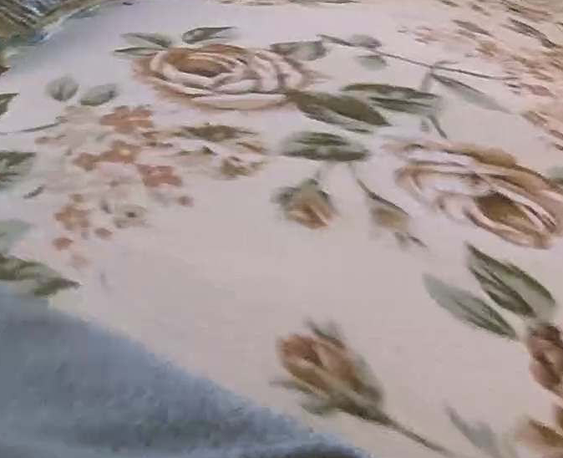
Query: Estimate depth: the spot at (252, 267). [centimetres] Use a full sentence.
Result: The range from the camera to the spot at (252, 267) is 29 cm.
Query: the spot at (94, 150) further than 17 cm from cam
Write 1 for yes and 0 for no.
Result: 1
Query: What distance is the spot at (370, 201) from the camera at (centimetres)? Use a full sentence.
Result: Relative to the camera, the spot at (370, 201) sits at a depth of 33 cm.
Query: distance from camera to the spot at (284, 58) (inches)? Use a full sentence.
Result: The spot at (284, 58) lies at roughly 19 in from the camera.
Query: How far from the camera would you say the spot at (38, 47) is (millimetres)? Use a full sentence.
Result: The camera is separated from the spot at (38, 47) by 521 mm.
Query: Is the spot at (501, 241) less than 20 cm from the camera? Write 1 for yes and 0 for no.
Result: 0
